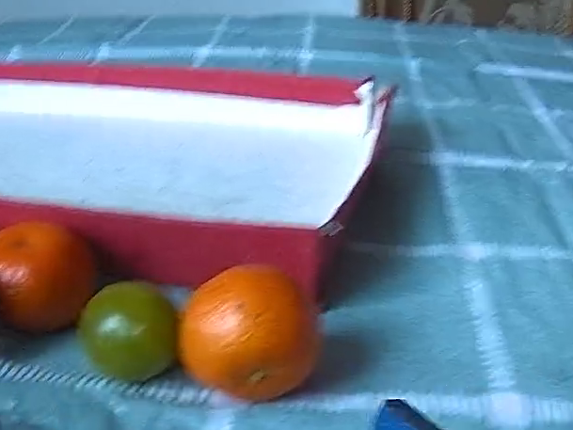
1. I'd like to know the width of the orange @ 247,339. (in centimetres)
4.3
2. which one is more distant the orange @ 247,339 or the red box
red box
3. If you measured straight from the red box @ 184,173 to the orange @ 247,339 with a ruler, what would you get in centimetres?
18.7
